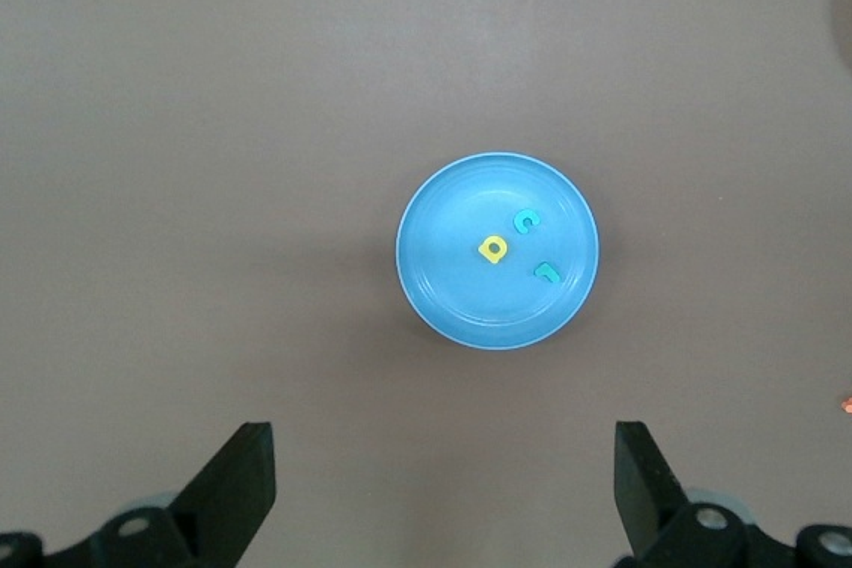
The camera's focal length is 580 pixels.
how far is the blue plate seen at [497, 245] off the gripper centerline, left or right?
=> Right 0.024 m
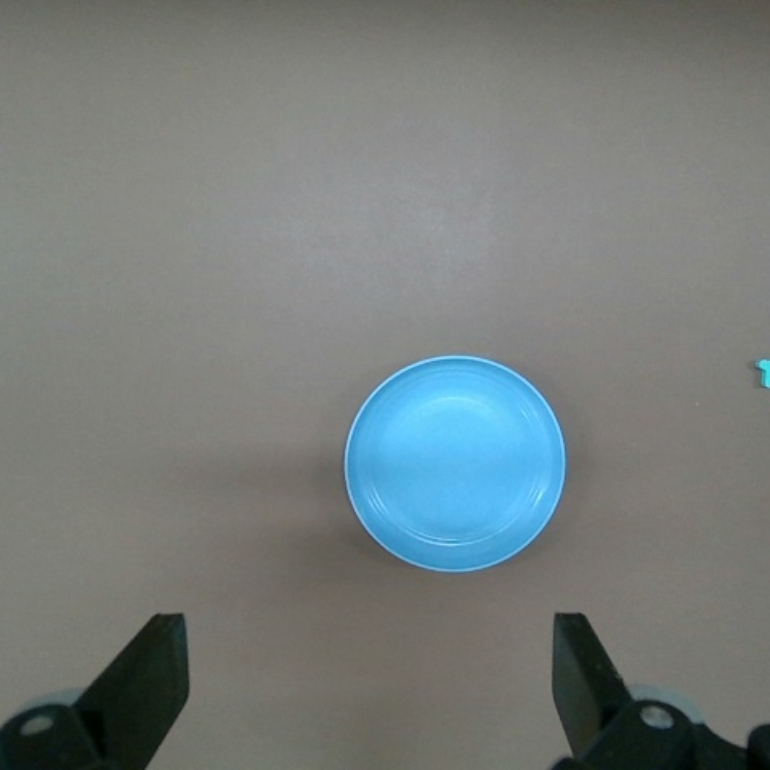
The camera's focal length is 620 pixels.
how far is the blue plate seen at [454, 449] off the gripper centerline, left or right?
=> Right 0.050 m
